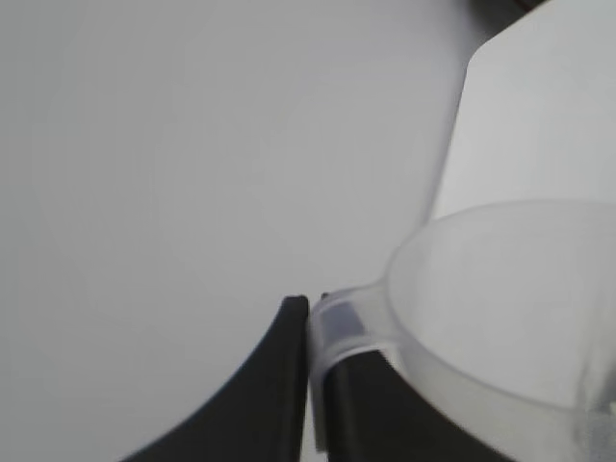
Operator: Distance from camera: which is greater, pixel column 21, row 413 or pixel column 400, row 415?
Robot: pixel column 21, row 413
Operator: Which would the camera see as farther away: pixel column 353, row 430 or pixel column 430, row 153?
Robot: pixel column 430, row 153
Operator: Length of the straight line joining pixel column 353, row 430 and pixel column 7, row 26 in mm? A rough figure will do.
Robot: 462
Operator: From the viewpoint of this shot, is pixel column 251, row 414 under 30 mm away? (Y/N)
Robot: N
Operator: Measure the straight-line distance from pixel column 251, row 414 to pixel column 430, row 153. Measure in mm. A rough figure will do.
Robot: 522
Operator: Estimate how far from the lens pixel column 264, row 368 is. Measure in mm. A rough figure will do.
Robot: 87
